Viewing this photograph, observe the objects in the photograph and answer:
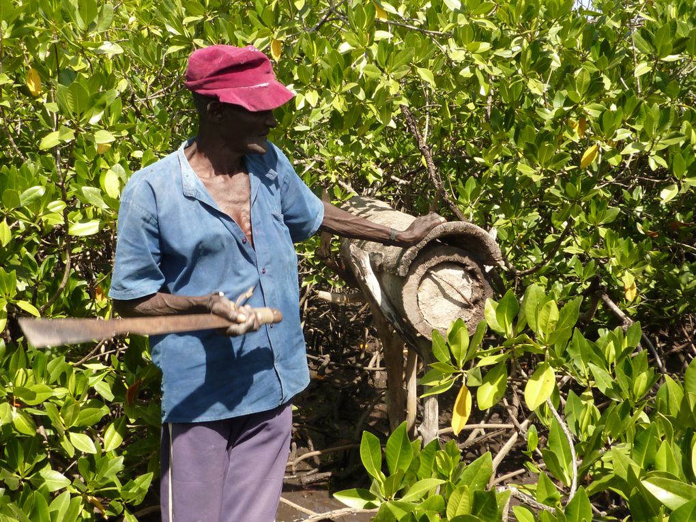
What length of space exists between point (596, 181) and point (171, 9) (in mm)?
1974

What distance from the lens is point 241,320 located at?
1732mm

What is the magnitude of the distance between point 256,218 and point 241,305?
0.91 ft

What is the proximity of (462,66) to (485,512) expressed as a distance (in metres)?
2.04

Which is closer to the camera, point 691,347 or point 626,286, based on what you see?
point 626,286

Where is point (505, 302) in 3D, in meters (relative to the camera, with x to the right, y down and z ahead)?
(0.44, 0.12, 1.85)

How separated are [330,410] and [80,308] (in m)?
2.53

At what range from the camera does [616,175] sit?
3498mm

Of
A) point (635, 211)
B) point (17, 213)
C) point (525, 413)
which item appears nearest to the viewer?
point (17, 213)

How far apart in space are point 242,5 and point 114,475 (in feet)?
7.56

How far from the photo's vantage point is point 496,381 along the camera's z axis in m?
1.82

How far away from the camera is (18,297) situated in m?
2.48

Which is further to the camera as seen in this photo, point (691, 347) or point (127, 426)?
point (691, 347)

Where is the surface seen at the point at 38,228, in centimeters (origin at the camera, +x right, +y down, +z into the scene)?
(-113, -12, 241)

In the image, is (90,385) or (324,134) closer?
(90,385)

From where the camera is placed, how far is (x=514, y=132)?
9.37 feet

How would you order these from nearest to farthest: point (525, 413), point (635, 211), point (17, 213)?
point (17, 213) → point (635, 211) → point (525, 413)

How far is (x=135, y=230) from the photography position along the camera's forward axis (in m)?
1.85

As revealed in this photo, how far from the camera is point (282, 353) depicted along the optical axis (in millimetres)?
2111

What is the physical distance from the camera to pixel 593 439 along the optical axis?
166 centimetres

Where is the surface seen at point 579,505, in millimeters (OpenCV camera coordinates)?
(480, 507, 1372)

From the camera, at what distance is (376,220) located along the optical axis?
2953mm

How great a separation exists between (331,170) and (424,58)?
869 millimetres
